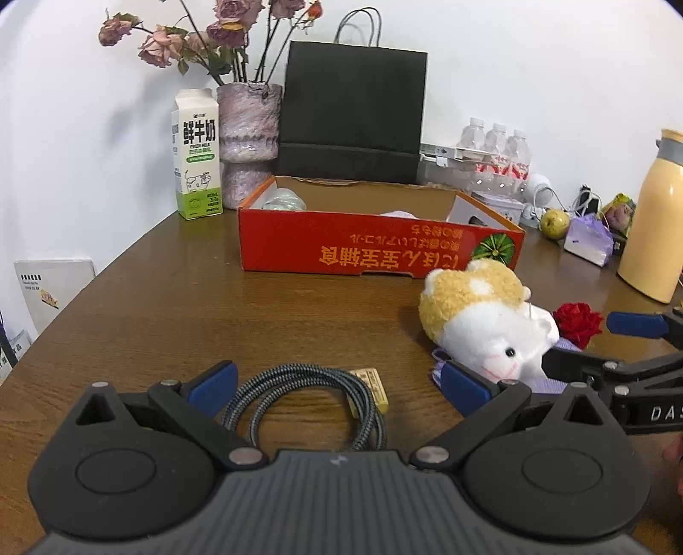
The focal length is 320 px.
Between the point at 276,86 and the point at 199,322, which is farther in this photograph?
the point at 276,86

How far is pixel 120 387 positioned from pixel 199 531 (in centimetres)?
19.5

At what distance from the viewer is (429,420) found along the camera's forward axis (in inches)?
7.09

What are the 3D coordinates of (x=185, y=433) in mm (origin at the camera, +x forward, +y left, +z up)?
(67, 38, -37)

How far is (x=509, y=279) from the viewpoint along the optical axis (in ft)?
0.783

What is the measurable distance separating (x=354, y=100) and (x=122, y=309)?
0.483m

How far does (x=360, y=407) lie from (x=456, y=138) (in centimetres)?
66.7

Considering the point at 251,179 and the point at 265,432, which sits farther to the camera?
the point at 251,179

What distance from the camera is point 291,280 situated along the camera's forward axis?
1.089 ft

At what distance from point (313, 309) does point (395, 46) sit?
23.67 inches

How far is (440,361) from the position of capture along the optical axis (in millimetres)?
228

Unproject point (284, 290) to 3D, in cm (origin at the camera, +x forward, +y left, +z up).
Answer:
(31.2, 5.4, -0.6)

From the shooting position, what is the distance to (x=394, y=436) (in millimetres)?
169

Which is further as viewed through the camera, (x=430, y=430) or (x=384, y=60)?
(x=384, y=60)

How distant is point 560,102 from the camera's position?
22.86 inches

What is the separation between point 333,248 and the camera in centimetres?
33.1

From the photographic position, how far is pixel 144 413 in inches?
3.09

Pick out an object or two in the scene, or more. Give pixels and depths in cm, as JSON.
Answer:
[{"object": "red cardboard box", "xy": [379, 245], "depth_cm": 33.0}]
